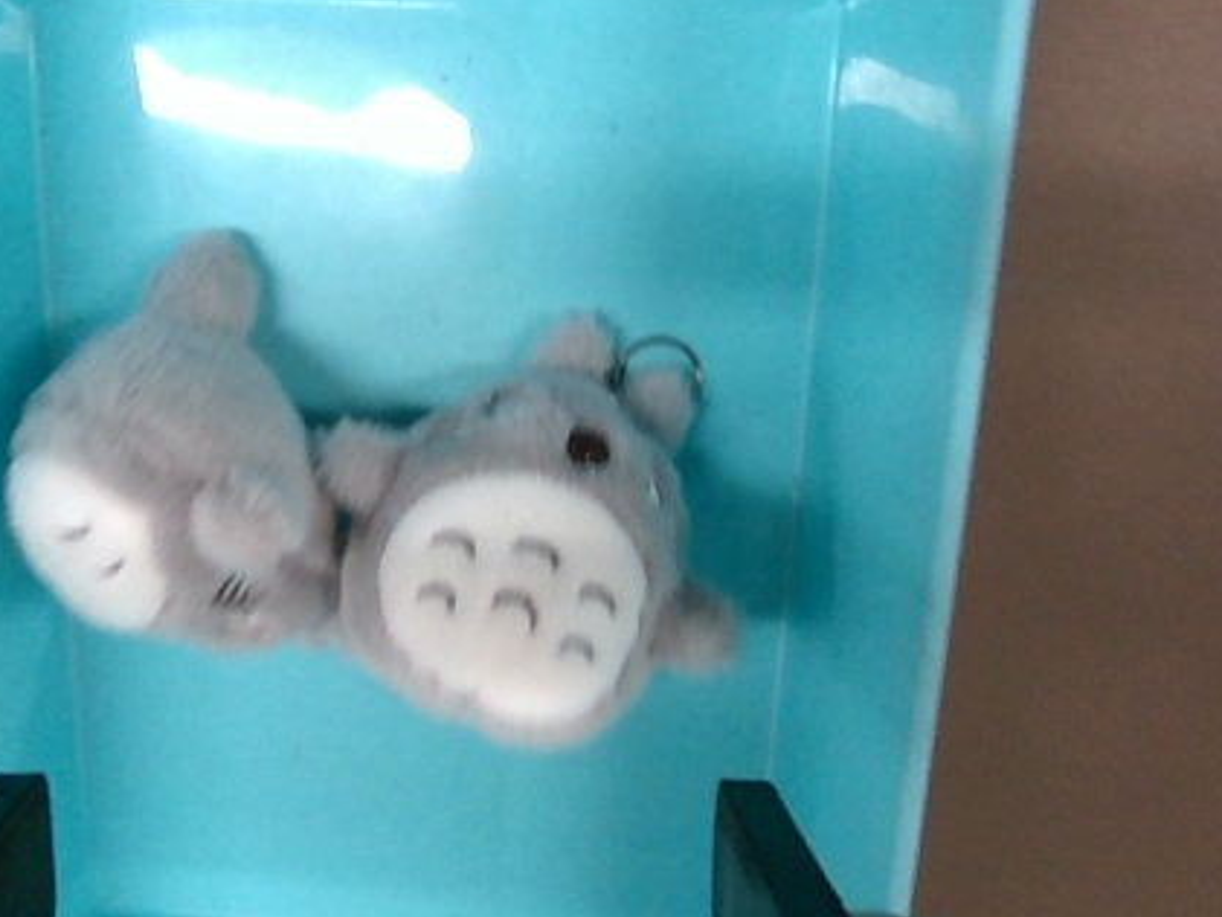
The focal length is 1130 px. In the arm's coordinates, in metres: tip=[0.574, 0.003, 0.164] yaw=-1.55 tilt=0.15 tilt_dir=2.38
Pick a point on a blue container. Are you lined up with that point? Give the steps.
Blue container: at (956, 346)
Spot straight below the gripper: (453, 607)
Gap right in the image ≈ 0.101 m
Gap up in the image ≈ 0.062 m
Image right, in the arm's axes = (cos(yaw), sin(yaw)) = (cos(-1.55), sin(-1.55)) = (0.021, -1.000)
Image up, in the arm's axes = (-sin(yaw), cos(yaw)) = (1.000, 0.021)
Move = gap right · image right + gap up · image up = 0.101 · (0.021, -1.000) + 0.062 · (1.000, 0.021) = (0.064, -0.100) m
Target = tip + move = (0.574, 0.003) + (0.064, -0.100) = (0.638, -0.097) m
Distance to move = √(0.064² + (-0.100)²) = 0.119 m
Lined up (within 0.02 m)? 0.119 ≥ 0.02, so no
